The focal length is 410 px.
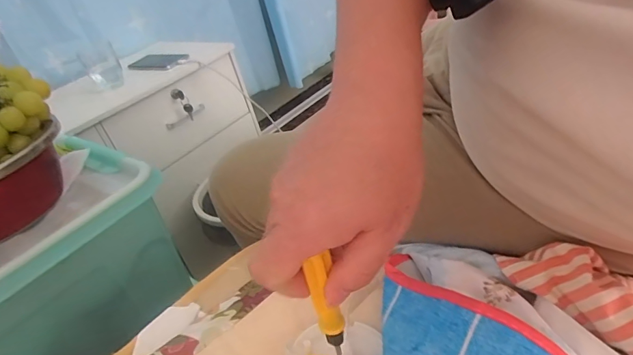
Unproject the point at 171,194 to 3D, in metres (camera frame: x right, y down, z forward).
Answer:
(-0.328, 0.038, 0.925)

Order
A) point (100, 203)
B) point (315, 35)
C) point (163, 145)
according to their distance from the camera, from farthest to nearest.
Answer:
point (315, 35)
point (163, 145)
point (100, 203)

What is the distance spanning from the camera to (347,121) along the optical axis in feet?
0.744

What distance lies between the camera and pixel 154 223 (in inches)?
20.21

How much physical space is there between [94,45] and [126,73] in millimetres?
195

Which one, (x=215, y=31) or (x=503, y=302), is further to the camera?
(x=215, y=31)

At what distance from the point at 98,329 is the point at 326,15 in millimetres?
1315

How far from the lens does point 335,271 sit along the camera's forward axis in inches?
9.12

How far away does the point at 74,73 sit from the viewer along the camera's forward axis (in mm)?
923

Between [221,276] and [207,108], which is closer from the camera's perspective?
[221,276]

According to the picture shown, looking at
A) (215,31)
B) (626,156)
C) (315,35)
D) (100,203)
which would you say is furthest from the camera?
(315,35)

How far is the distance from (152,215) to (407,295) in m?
0.329

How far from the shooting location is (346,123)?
8.92 inches

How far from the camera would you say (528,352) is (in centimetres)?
27.4

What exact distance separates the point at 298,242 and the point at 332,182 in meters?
0.036

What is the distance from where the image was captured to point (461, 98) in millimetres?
371

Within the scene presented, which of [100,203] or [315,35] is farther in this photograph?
[315,35]

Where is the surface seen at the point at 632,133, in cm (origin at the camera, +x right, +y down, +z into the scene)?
(15.3, -2.1, 19.9)

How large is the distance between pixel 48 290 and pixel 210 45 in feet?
1.999

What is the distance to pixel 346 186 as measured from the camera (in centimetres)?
21.3

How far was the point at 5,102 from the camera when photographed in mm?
436

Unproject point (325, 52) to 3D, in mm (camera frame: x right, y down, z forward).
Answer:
(35, -481, 1570)

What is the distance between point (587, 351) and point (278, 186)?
0.254m
